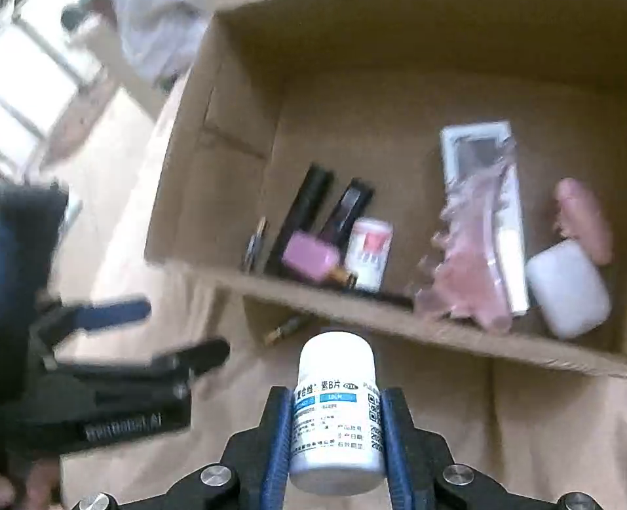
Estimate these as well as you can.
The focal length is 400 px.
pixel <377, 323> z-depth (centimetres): 16.2
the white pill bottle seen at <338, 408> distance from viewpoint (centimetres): 10.2
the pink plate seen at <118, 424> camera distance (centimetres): Not visible.
